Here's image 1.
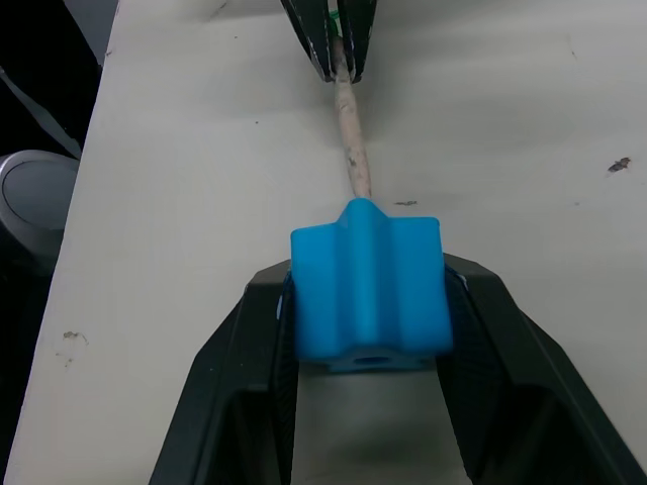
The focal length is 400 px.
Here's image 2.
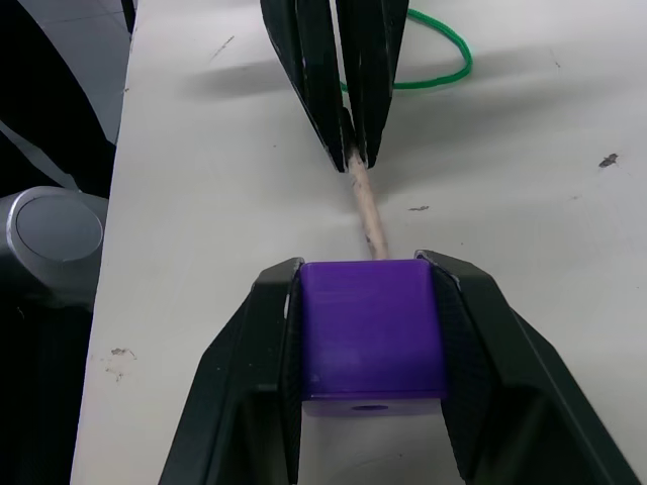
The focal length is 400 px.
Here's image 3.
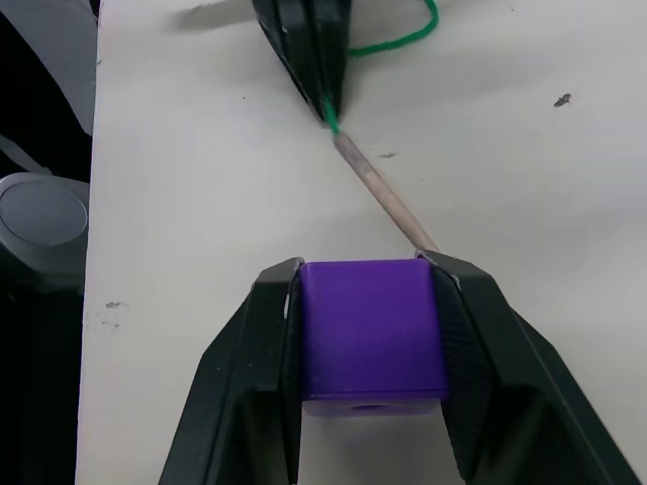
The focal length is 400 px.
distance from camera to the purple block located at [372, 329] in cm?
That's 7.8 cm.

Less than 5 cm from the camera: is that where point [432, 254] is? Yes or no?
No

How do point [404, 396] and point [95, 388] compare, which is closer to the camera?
Pretty sure it's point [404, 396].

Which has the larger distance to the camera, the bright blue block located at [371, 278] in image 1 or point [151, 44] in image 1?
Point [151, 44] in image 1, by depth.

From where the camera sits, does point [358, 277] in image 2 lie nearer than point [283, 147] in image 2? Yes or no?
Yes

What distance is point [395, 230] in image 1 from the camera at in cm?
8.1 cm, roughly.

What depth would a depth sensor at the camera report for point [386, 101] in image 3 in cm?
About 13.6 cm.

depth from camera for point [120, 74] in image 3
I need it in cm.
About 15.8 cm from the camera.

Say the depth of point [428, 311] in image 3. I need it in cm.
It's 8.0 cm away.

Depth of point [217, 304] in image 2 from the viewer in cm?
Somewhere near 11.2 cm.

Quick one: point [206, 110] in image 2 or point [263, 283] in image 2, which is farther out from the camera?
It's point [206, 110] in image 2.

